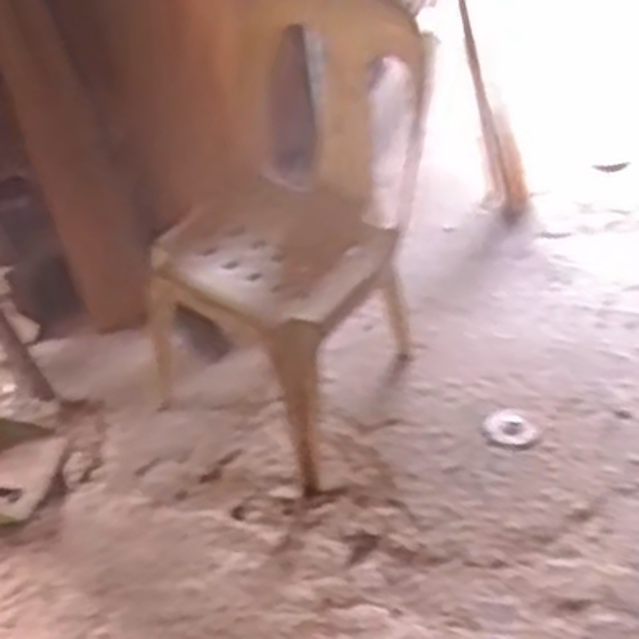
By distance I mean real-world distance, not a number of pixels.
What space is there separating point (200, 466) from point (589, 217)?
1.096 m

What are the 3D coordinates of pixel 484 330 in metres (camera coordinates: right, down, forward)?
(0.332, 0.022, 2.218)

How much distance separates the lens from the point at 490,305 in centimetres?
227.7

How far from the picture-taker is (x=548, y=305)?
2.285 meters

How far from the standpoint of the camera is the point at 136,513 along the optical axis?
1.920 m

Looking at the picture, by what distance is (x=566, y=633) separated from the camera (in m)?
1.642

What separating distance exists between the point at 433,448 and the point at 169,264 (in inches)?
23.30

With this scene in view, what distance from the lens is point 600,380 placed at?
211.0 centimetres

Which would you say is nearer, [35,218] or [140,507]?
[140,507]

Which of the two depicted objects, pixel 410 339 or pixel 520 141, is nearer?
pixel 410 339

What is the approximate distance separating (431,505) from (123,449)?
23.06 inches

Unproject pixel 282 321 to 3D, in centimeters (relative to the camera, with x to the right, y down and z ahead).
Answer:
(-5.8, 0.4, 173.1)

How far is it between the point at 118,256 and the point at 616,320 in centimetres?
115.7

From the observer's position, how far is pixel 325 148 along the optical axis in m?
1.969

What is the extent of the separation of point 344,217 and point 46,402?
69.8cm

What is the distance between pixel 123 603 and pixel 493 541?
617 mm

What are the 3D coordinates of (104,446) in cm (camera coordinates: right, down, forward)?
(-40.5, 23.9, 204.8)

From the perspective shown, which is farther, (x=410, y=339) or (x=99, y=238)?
(x=99, y=238)

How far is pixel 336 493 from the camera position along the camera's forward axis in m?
1.944

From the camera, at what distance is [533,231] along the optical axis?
2495 mm

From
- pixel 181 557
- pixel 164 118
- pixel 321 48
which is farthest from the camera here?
pixel 164 118

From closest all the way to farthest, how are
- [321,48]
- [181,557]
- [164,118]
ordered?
[181,557] < [321,48] < [164,118]

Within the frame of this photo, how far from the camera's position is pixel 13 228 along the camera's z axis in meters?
2.105
